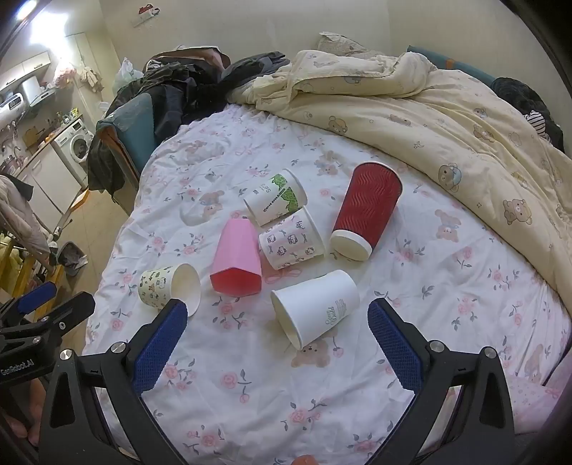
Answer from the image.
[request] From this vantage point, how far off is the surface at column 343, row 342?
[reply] 22.3 cm
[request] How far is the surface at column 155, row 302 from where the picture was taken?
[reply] 24.4 cm
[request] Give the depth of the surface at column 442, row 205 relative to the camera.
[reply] 30.0 cm
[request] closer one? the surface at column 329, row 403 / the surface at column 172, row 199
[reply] the surface at column 329, row 403
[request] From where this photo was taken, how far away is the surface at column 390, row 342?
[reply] 7.9 cm
